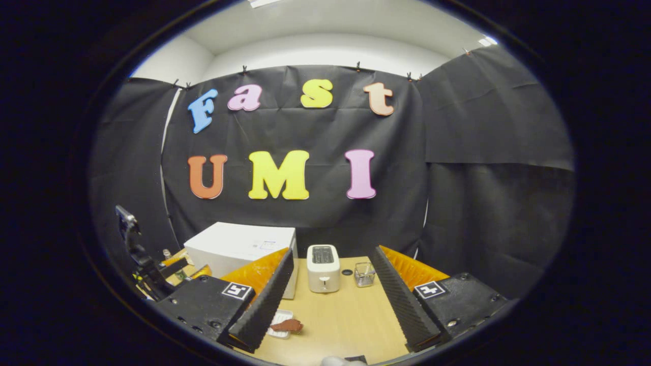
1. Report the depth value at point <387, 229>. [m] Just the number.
0.944
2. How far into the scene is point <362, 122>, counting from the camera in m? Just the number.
0.891
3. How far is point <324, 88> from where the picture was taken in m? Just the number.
0.857
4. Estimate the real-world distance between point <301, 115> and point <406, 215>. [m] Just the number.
0.951
